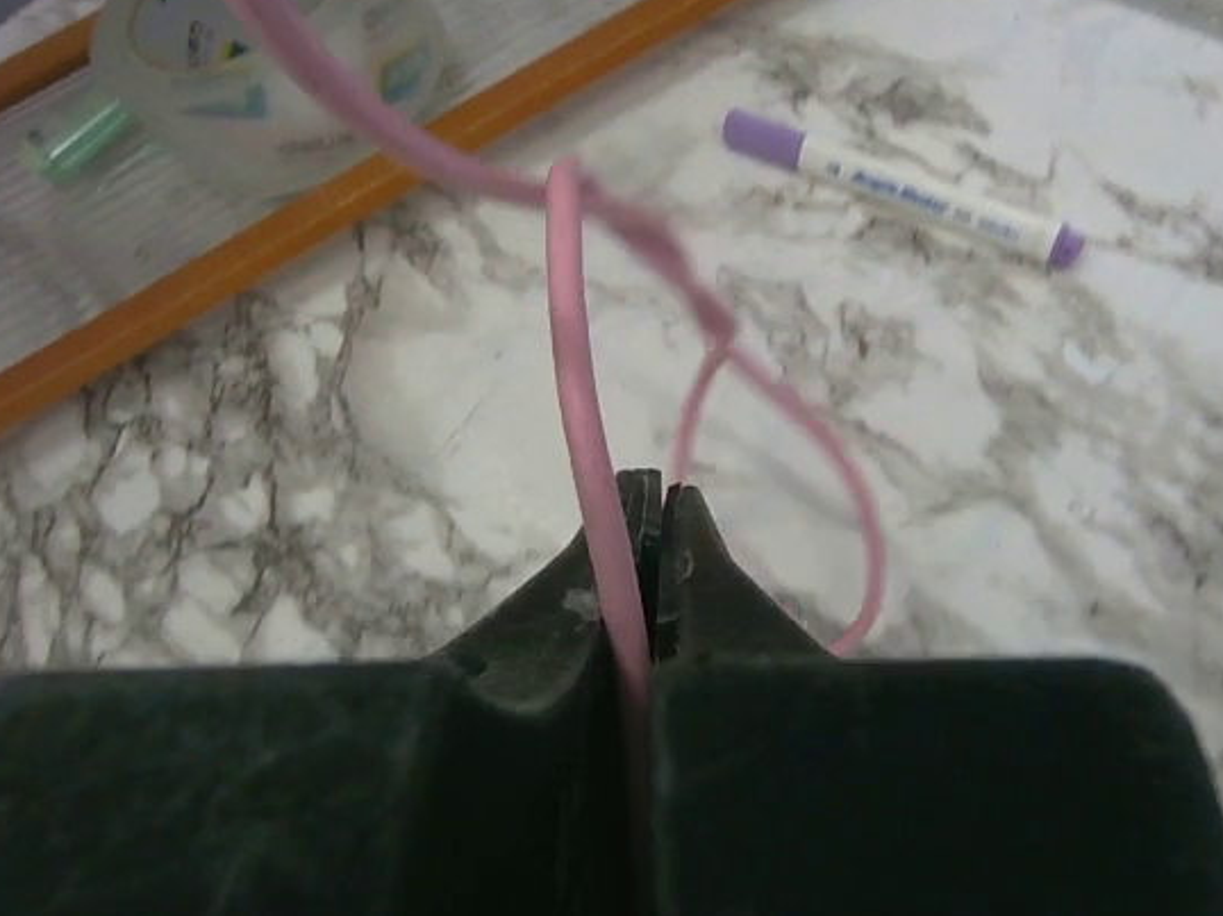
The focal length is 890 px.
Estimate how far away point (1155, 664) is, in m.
0.21
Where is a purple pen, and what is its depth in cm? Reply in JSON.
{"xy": [917, 201], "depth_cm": 27.7}
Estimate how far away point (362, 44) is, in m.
0.30
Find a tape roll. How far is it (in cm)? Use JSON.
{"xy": [176, 55], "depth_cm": 30.8}
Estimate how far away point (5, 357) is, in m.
0.33
